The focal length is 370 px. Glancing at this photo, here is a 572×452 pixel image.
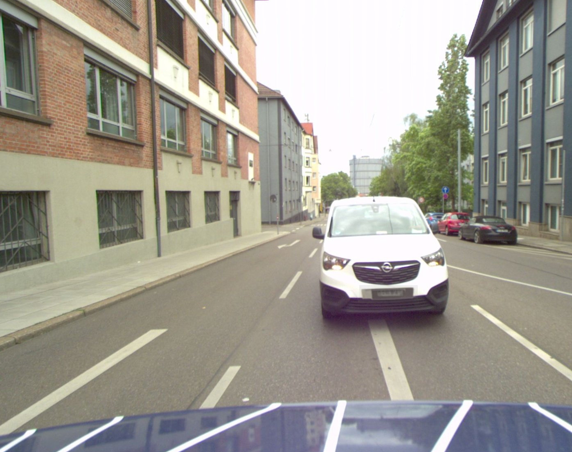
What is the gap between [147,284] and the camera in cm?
961

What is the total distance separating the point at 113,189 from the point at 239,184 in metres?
12.8

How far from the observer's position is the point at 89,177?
10.4m

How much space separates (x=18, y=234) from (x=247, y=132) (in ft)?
60.6

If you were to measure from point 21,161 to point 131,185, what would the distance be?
3.82m

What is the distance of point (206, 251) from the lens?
16.7m

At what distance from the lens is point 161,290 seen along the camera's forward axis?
9180 mm

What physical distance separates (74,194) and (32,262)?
1767 mm

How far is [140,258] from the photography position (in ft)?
41.6

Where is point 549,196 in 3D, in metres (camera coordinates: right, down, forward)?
(13.47, -1.49, 17.09)

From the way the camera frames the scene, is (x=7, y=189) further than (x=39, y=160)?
No

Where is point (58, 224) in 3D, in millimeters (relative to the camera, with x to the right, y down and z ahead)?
(-5001, -56, 9359)

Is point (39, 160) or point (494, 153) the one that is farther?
point (494, 153)

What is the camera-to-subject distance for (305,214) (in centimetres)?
6156

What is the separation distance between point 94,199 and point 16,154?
244 cm

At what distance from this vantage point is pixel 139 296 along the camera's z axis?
833 centimetres

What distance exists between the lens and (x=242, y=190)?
964 inches

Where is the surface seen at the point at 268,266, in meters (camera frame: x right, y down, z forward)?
(-0.45, 1.28, 12.19)

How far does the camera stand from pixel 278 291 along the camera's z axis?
8.24 meters

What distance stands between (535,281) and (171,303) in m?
8.03

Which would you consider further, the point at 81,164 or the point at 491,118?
the point at 491,118

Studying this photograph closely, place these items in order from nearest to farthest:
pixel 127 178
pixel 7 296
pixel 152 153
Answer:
pixel 7 296, pixel 127 178, pixel 152 153

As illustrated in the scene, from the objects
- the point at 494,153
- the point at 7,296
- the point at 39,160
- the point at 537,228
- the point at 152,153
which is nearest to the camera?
the point at 7,296
